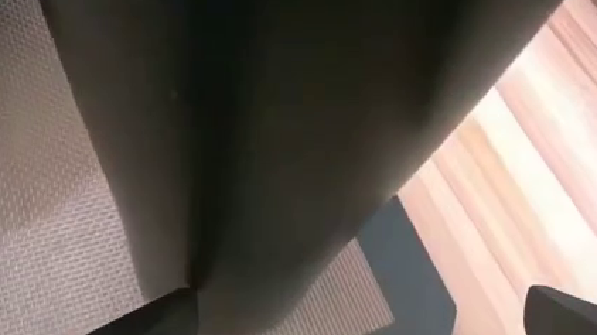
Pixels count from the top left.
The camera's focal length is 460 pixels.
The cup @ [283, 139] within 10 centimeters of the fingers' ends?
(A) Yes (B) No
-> A
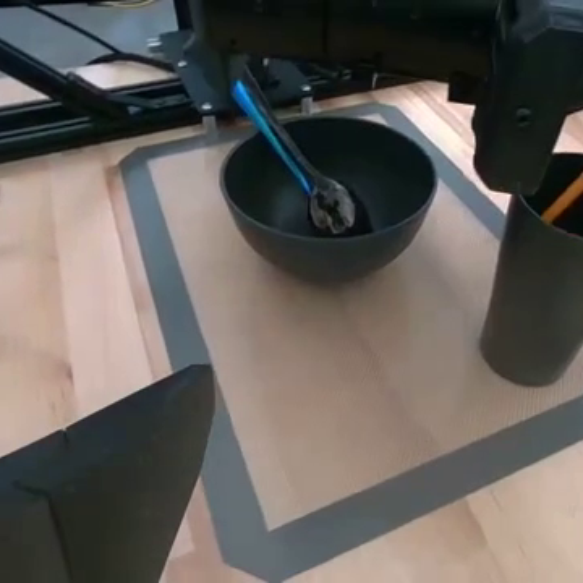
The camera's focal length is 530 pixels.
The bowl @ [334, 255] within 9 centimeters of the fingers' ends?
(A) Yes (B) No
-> B
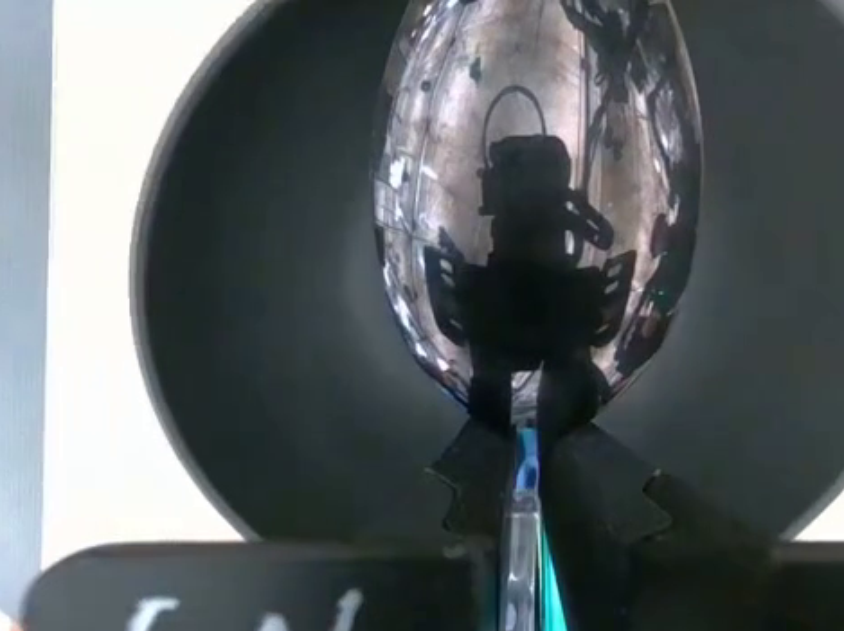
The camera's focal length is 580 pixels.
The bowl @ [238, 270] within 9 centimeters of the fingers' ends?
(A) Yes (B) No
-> A
